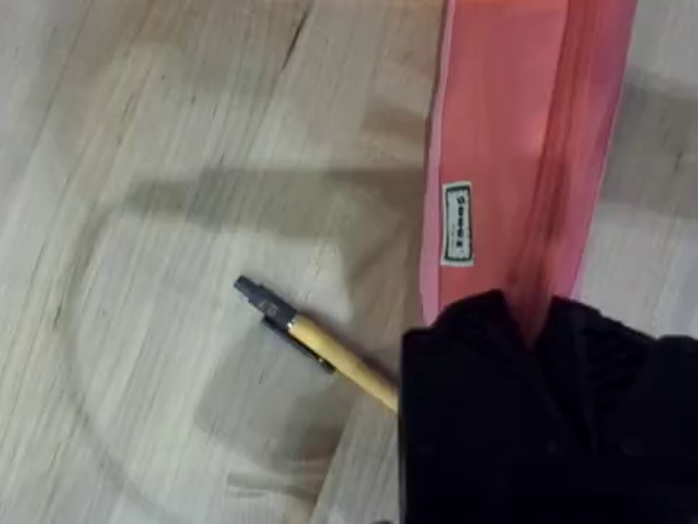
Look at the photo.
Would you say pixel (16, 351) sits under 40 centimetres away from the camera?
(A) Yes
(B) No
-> (A)
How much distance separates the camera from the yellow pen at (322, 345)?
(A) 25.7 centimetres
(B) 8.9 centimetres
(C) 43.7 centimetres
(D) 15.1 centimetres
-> (A)
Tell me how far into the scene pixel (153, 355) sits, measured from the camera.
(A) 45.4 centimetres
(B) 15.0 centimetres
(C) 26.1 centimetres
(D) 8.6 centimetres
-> (C)
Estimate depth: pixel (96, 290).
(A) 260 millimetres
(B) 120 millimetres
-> (A)
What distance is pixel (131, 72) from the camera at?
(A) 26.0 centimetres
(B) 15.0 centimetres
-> (A)
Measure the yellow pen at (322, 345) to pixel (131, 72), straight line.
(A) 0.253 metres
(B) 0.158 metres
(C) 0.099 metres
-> (B)
